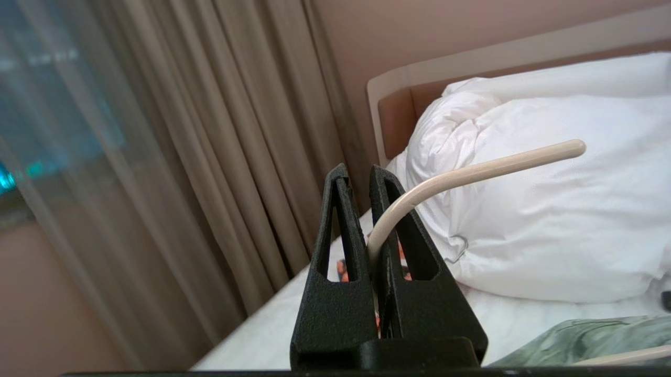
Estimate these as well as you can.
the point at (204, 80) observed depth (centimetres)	143
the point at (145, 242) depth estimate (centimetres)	141
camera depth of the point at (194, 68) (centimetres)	142
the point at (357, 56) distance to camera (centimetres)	196
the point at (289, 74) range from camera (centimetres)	181
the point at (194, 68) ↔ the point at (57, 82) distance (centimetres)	48
